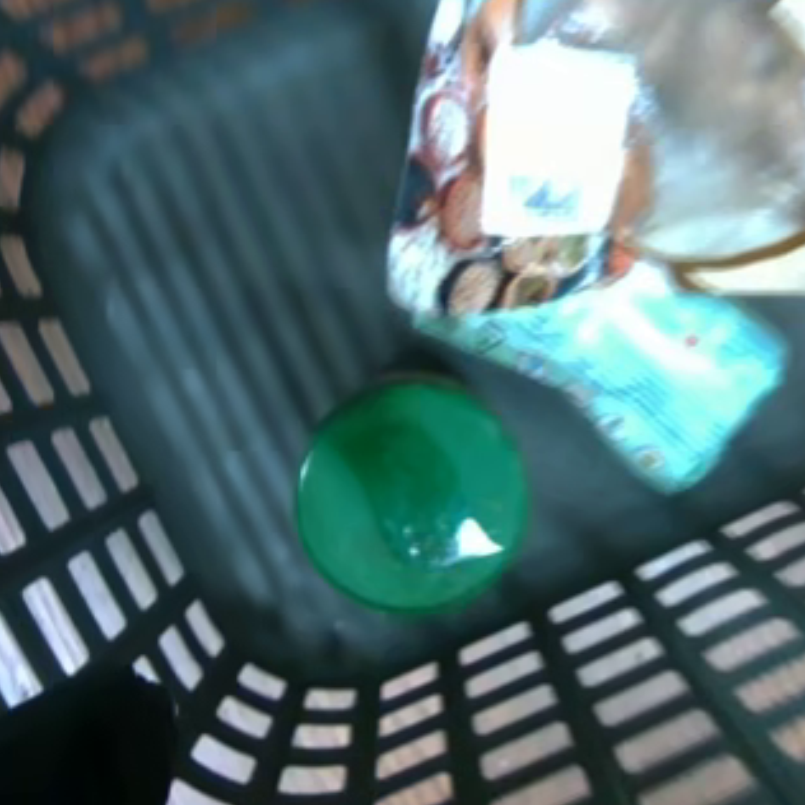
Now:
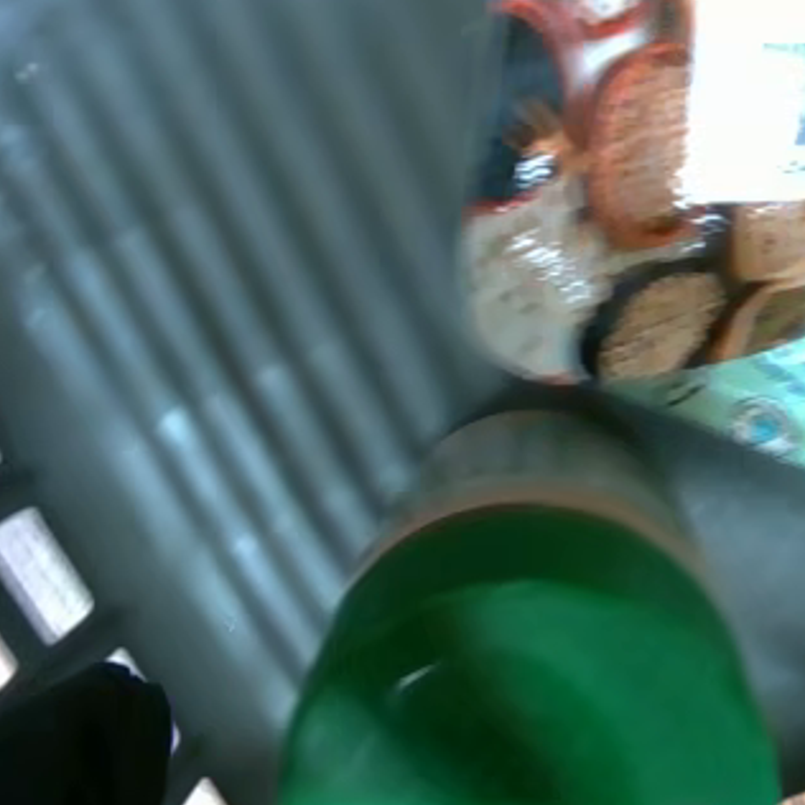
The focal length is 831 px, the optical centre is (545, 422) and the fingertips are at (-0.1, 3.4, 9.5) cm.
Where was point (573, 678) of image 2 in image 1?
[436, 436]
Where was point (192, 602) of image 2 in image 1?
[192, 492]
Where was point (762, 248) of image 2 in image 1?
[515, 256]
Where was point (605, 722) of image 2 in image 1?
[449, 459]
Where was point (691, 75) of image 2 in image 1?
[483, 182]
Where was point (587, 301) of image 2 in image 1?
[442, 275]
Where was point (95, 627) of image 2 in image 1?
[138, 496]
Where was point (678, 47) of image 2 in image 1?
[478, 171]
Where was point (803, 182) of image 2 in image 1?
[530, 226]
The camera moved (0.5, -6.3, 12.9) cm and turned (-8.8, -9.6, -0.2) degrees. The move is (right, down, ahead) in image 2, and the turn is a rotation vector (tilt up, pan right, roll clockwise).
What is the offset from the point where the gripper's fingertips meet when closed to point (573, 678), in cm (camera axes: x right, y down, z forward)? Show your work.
Same point in image 1: (436, 436)
Lens distortion: small
Corrected for the turn = (436, 436) rotated by (8.8, 9.6, 0.2) degrees = (576, 308)
Parallax in y = 308 - 678 = -370 px
Pixels from centre = 308 - 422 = -114 px
Depth = (focal length · move down - pixels from centre · move ahead) / parallax = (831 · (-6.3) - (-114) · 12.9) / (-370) = (-5235.3 - (-1470.6)) / (-370) = -3764.7 / (-370) = 10.2 cm
Right of the camera = (x - centre x) · depth / focal length = (573 - 545) · 10.2 / 831 = 0.3 cm
Down from the camera = (y - centre y) · depth / focal length = (678 - 422) · 10.2 / 831 = 3.1 cm
From the fingertips = (right, down, depth) - fingertips = (0.3, 3.1, 10.2) - (-0.1, 3.4, 9.5) = (0.4, -0.3, 0.7) cm
Is that point where the fingertips would close? maybe
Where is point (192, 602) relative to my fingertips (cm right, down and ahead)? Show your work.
Same point in image 1: (192, 492)
Lens distortion: small
Corrected for the turn = (192, 492) rotated by (8.8, 9.6, 0.2) degrees = (347, 363)
Parallax in y = 363 - 602 = -239 px
Pixels from centre = 363 - 422 = -59 px
Depth = (focal length · move down - pixels from centre · move ahead) / parallax = (831 · (-6.3) - (-59) · 12.9) / (-239) = (-5235.3 - (-761.1)) / (-239) = -4474.2 / (-239) = 18.7 cm
Right of the camera = (x - centre x) · depth / focal length = (192 - 545) · 18.7 / 831 = -7.9 cm
Down from the camera = (y - centre y) · depth / focal length = (602 - 422) · 18.7 / 831 = 4.1 cm
From the fingertips = (right, down, depth) - fingertips = (-7.9, 4.1, 18.7) - (-0.1, 3.4, 9.5) = (-7.8, 0.7, 9.2) cm
Is that point where the fingertips would close? no
